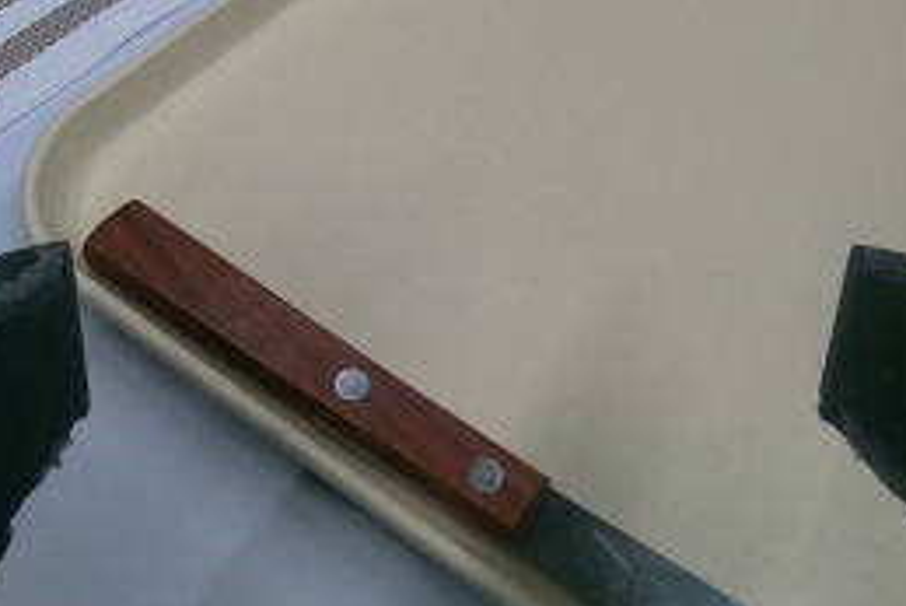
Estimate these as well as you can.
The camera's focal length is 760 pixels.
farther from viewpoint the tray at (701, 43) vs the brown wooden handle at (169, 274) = The tray.
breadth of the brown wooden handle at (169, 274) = 1.4 cm.
